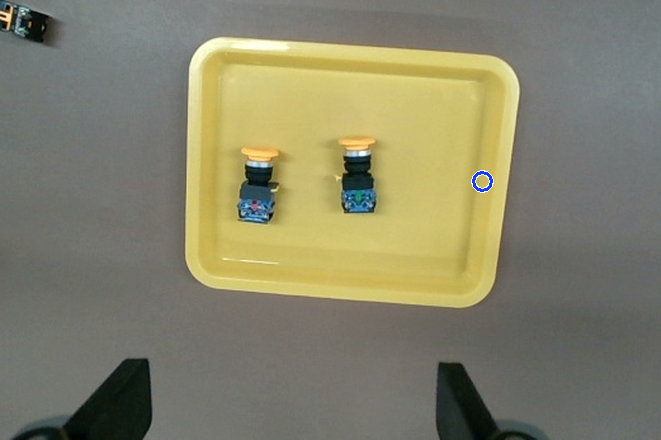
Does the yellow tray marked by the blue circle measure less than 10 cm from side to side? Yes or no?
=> no
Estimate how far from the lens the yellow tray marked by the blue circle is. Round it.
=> 53 cm
